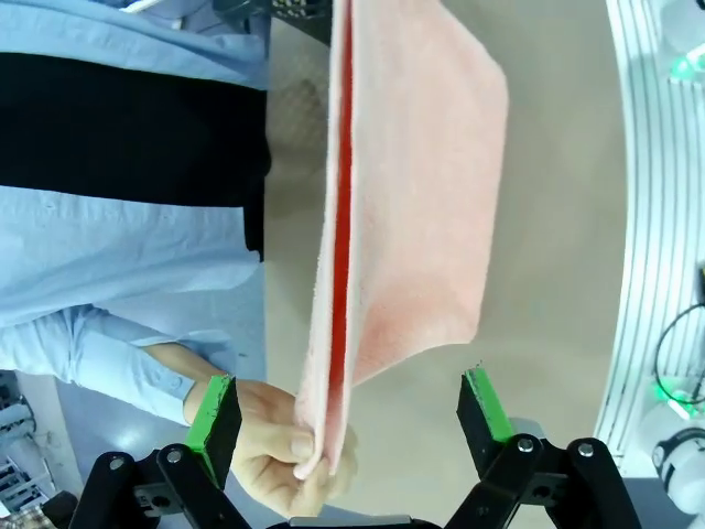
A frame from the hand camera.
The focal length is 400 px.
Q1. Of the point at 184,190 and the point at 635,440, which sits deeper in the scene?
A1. The point at 635,440

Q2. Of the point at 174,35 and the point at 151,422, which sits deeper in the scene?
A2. The point at 151,422

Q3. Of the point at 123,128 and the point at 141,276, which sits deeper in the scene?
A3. The point at 141,276

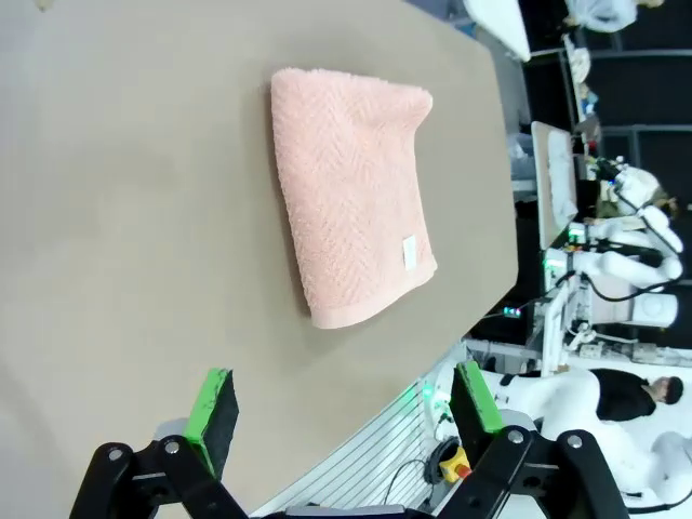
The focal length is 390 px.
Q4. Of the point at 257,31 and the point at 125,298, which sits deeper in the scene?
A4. The point at 257,31

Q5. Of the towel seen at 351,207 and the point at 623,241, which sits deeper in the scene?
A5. The point at 623,241

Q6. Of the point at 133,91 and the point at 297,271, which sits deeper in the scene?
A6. The point at 297,271

